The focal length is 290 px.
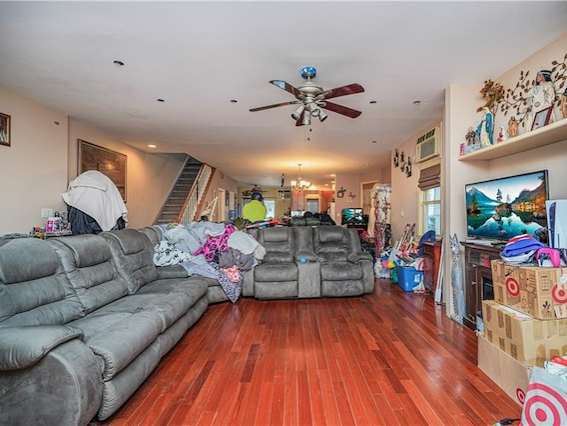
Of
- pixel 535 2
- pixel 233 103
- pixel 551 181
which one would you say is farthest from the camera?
pixel 233 103

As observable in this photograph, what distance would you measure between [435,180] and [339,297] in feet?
8.29

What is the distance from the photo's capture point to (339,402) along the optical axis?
189 cm

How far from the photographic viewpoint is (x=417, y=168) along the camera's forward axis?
214 inches

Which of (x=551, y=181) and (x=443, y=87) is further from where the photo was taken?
(x=443, y=87)

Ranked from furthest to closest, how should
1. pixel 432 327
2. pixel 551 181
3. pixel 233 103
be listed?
pixel 233 103 → pixel 432 327 → pixel 551 181

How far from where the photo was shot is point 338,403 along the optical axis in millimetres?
1877

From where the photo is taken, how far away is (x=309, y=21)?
224 centimetres

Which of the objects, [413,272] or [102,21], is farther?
[413,272]

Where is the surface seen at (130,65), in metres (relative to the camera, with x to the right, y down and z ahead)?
(-1.59, -1.53, 3.04)

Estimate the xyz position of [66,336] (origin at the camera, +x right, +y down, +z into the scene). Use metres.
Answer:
(-1.18, 0.67, 1.60)

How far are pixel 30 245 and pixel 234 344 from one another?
1.84m

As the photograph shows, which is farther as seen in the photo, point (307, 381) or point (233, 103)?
point (233, 103)

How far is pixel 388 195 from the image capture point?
692 centimetres

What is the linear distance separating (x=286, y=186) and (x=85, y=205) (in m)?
12.5

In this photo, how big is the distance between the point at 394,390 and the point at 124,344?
186 centimetres

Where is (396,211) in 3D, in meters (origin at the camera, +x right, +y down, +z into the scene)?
(2.65, -0.03, 6.54)

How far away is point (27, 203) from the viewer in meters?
3.97

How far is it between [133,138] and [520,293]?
6.58 m

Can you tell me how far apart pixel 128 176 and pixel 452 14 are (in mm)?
6503

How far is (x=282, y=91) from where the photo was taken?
143 inches

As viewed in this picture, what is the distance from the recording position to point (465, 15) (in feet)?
7.03

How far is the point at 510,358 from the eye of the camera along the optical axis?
1901 mm
